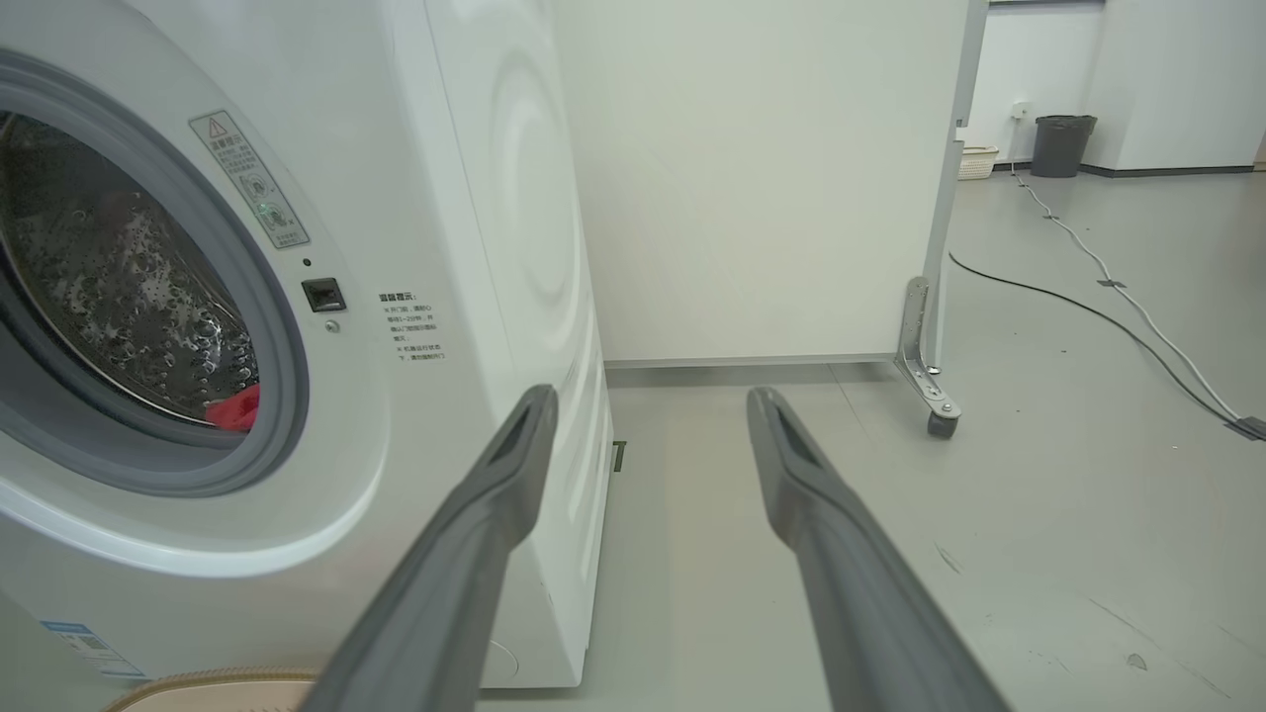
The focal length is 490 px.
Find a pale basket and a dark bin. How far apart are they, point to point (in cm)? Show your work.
Pale basket: at (976, 161), depth: about 239.6 cm
Dark bin: at (1062, 144), depth: about 227.6 cm
Offset across the image: about 36.9 cm
Depth offset = 239.6 - 227.6 = 12.0 cm
Distance = sqrt(offset across the image^2 + depth offset^2) = sqrt(36.9^2 + 12.0^2) = 38.8 cm
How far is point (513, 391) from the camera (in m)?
0.348
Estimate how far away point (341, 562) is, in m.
0.382
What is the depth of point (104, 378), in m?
0.420
